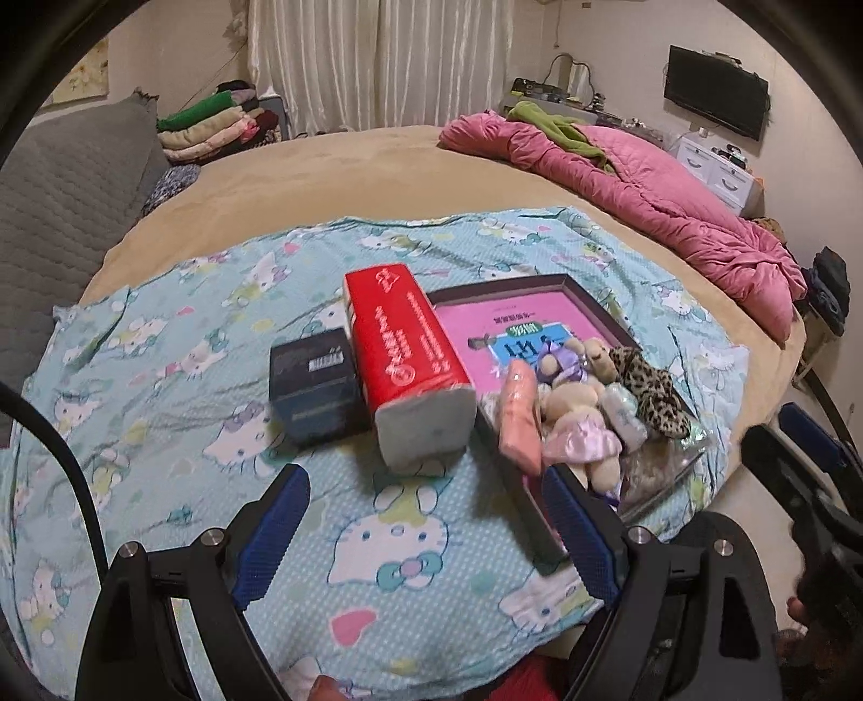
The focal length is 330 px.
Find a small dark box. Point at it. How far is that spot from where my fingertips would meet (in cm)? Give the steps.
Where the fingertips would meet: at (427, 463), depth ≈ 13.1 cm
Small dark box: at (313, 383), depth ≈ 25.2 cm
Ahead = object depth - fingertip depth = 25.2 - 13.1 = 12.1 cm
Right of the fingertips ≈ -9.1 cm
Down from the fingertips ≈ -3.0 cm
Distance = √(ahead² + right² + down²) = √(12.1² + (-9.1)² + (-3.0)²) = 15.4 cm
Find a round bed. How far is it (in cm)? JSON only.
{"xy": [324, 178], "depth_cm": 75.6}
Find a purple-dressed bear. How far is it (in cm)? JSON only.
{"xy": [564, 359], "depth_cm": 30.7}
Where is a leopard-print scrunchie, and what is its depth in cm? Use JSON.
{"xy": [650, 389], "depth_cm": 23.1}
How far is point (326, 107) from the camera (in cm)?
186.6
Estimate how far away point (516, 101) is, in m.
2.18
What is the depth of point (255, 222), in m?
0.57
